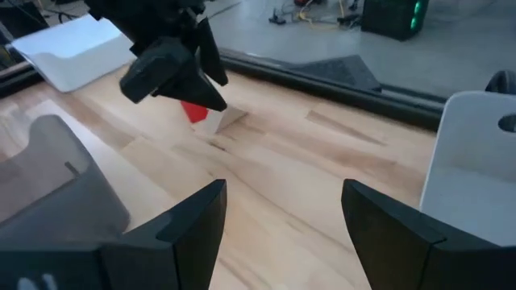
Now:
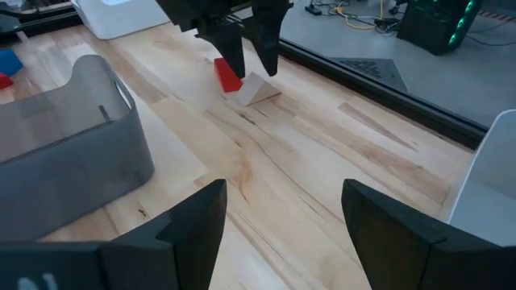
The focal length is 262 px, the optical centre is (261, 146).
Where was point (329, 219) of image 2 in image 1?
[312, 235]
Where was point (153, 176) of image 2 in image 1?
[130, 223]
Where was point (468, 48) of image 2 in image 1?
[429, 29]
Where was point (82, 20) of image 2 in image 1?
[43, 77]
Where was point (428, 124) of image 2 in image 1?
[395, 117]
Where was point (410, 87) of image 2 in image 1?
[380, 77]
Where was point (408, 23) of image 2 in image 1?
[368, 16]
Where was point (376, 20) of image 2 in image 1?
[338, 18]
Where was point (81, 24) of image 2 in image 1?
[43, 81]
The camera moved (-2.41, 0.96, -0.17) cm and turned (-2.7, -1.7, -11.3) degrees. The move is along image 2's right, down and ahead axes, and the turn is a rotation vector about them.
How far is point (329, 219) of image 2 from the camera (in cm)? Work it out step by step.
In image 1: (312, 235)
Lens distortion: small
Corrected for the turn = (312, 235) rotated by (2.7, 1.7, 11.3) degrees = (302, 231)
Parallax in x = 302 - 329 = -27 px
Pixels from centre = 302 - 261 = 41 px
Depth = (focal length × move right - pixels from centre × move ahead) / parallax = (262 × (-2.41) - 41 × (-0.17)) / (-27) = (-631.42 - (-6.97)) / (-27) = -624.45 / (-27) = 23.1 cm
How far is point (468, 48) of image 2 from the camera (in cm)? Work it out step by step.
In image 1: (429, 29)
Lens distortion: small
Corrected for the turn = (429, 29) rotated by (2.7, 1.7, 11.3) degrees = (466, 49)
Parallax in x = 466 - 468 = -2 px, too small to triangulate
Depth ≈ 226.3 cm
